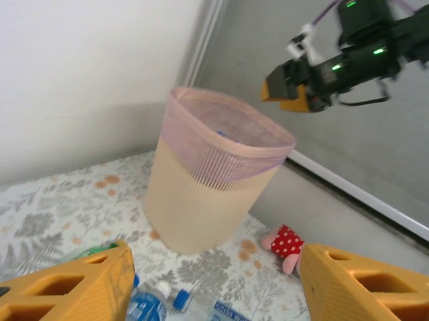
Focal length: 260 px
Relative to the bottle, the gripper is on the right.
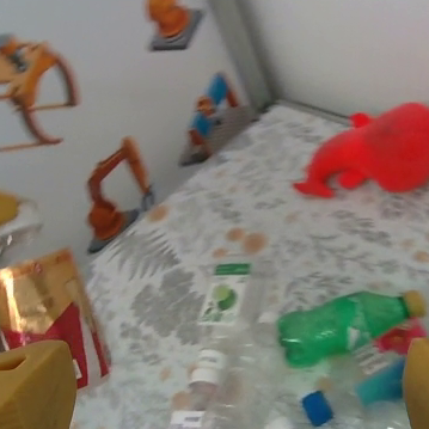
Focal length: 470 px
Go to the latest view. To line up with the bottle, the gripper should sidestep right.
